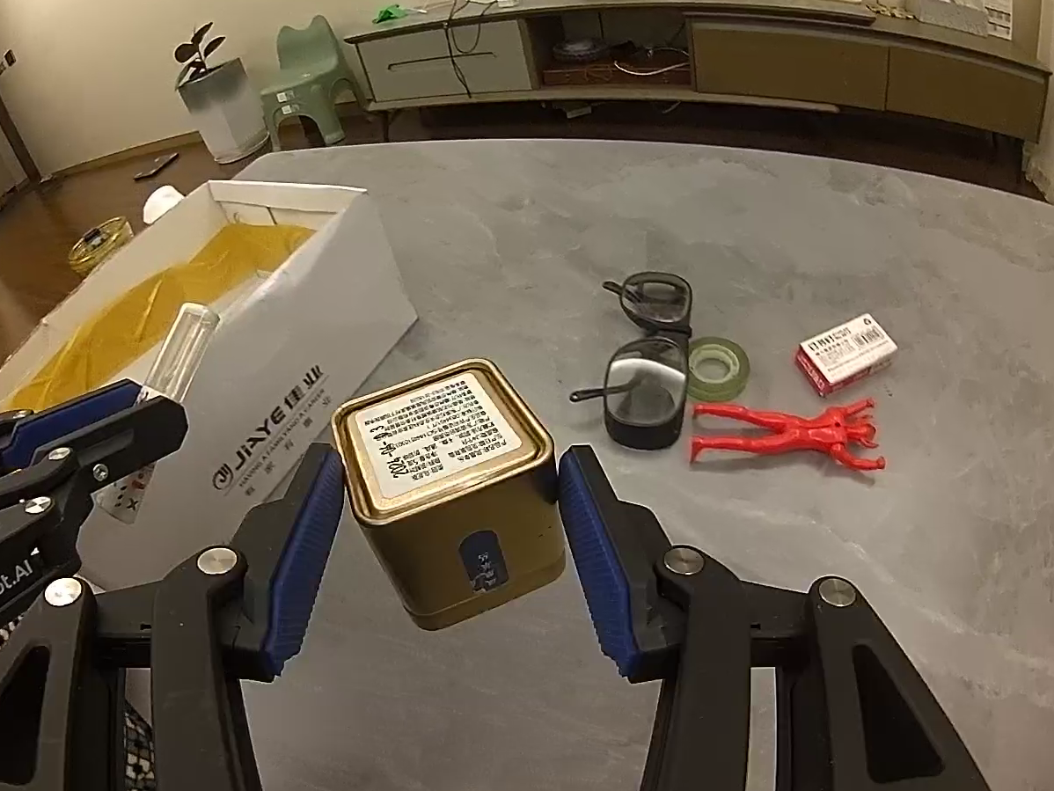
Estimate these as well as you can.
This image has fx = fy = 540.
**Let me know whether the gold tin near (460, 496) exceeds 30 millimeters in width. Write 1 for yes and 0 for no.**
1

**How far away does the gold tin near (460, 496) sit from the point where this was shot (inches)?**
Seen from the camera, the gold tin near (460, 496) lies at a depth of 4.3 inches.

